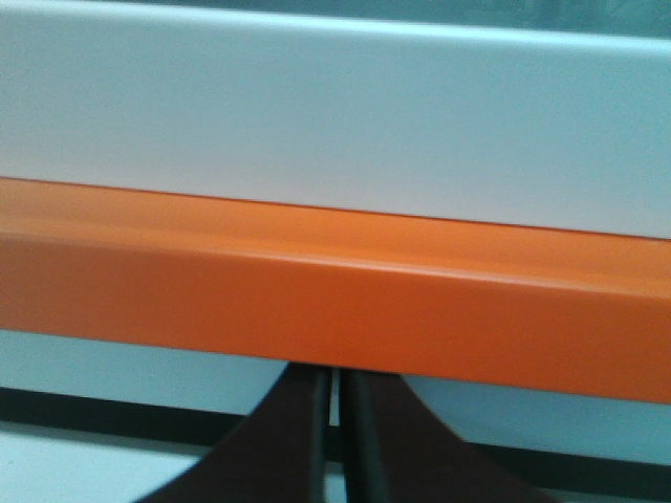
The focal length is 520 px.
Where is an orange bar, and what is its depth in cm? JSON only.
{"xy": [485, 303], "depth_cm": 8.7}
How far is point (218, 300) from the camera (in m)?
0.09
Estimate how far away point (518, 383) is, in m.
0.09
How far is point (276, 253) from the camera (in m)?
0.09
